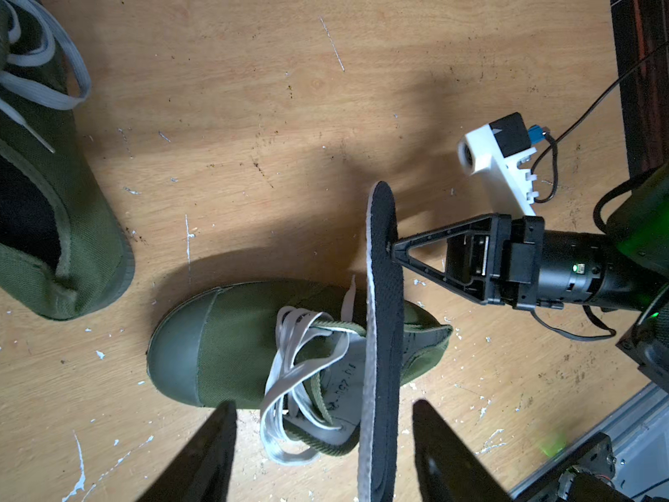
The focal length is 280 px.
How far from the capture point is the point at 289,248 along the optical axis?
275 mm

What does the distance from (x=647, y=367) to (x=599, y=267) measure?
7.5 centimetres

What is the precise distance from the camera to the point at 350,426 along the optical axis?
8.22 inches

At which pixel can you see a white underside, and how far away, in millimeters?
[371,347], 191 millimeters

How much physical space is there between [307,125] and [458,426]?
386 millimetres

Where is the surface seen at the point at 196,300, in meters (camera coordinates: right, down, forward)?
(-0.109, 0.036, 0.213)

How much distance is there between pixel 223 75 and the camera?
0.247 metres

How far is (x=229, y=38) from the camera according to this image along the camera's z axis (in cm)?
24.8

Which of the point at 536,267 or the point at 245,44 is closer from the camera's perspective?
the point at 536,267

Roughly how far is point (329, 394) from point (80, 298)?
18.9 centimetres

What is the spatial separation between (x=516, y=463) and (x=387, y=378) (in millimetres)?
370

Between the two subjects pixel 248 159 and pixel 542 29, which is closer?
pixel 248 159

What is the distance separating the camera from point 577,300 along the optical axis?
0.742 feet

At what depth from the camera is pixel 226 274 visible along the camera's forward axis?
0.828 ft

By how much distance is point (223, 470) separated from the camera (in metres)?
0.082

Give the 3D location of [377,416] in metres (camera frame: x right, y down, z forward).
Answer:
(0.027, 0.100, 0.184)

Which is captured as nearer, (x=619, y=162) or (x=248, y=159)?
(x=248, y=159)

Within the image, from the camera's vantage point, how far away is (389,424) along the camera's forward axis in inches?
7.58

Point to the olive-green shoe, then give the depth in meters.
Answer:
(228,343), 0.211 meters
